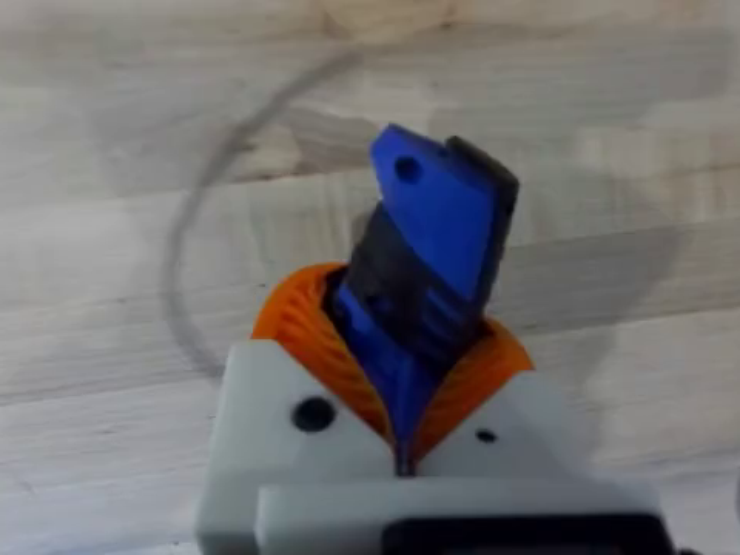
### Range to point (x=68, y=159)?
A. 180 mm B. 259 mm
B.

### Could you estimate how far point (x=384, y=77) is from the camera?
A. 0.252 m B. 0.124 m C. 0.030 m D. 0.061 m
A.

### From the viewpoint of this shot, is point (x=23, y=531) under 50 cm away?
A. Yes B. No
A.

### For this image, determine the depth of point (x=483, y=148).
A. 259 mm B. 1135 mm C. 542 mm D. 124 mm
A.

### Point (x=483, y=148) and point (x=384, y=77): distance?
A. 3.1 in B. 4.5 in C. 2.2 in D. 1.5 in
C.

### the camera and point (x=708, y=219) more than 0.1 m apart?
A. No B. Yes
B.

